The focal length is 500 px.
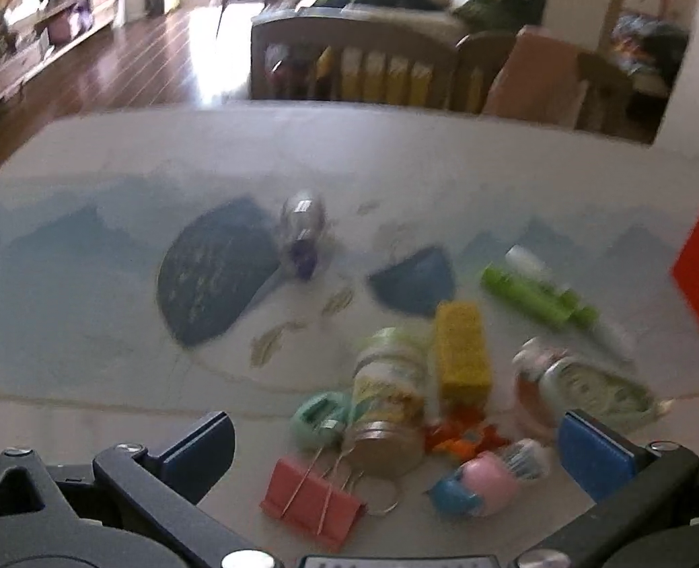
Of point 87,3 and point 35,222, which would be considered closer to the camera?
point 35,222

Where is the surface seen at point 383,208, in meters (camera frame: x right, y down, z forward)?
(0.031, -0.071, 0.467)

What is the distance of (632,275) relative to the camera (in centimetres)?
41.8

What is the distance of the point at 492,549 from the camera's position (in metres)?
0.24

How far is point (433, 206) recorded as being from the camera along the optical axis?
1.560 feet

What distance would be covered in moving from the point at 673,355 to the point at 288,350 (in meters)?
0.30

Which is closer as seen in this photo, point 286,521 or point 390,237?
point 286,521

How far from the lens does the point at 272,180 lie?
19.46 inches

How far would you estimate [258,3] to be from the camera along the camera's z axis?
2.92 m

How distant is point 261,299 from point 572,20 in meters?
2.05

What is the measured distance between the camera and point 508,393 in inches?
12.49

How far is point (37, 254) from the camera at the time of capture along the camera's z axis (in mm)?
394

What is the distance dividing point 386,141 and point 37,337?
1.387 ft

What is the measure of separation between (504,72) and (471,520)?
0.98 metres

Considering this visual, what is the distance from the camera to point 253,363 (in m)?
0.33

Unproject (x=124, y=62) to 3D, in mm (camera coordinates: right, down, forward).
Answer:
(-1620, -1549, 3065)

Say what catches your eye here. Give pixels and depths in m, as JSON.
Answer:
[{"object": "yellow box", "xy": [462, 352], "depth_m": 0.304}, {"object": "pink binder clip", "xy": [311, 498], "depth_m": 0.238}, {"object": "small jar", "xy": [391, 390], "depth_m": 0.259}]

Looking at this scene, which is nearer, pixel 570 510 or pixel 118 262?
pixel 570 510
